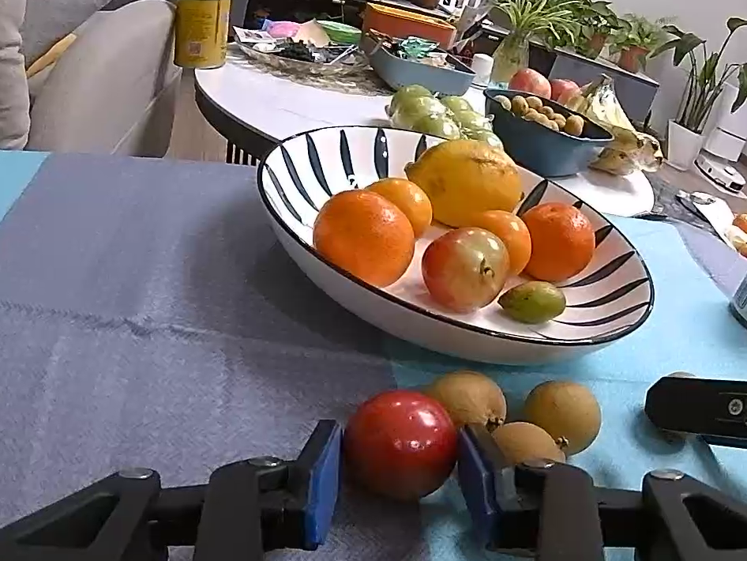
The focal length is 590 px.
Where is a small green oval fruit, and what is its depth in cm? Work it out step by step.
Location: (533, 303)
Edges: (509, 315), (559, 290)
Size in the image = √((559 − 509)² + (315 − 290)²) = 56 px
Actual size ≈ 2.4 cm
Distance from the camera = focal length × actual size / size in the image = 590 × 2.4 / 56 = 25.3 cm
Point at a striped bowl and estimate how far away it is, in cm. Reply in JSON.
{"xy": [317, 163], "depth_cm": 28.5}
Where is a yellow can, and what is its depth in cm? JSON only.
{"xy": [199, 7], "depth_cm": 76.0}
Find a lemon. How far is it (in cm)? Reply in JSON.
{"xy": [467, 178], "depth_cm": 27.9}
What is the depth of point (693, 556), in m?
0.065
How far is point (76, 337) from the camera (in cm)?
17.7
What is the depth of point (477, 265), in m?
0.225
